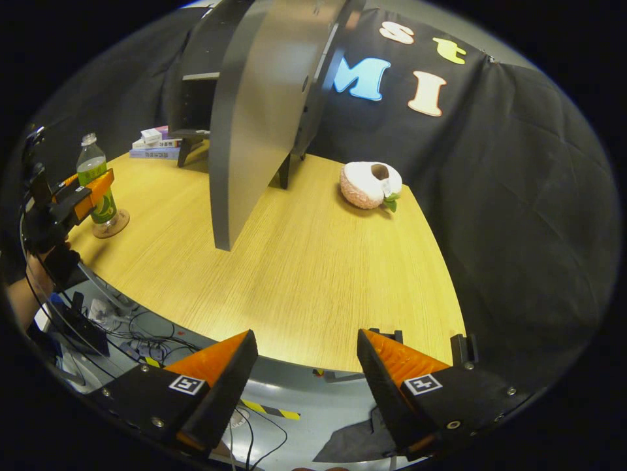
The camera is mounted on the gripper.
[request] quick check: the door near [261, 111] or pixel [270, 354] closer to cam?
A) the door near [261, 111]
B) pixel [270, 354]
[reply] A)
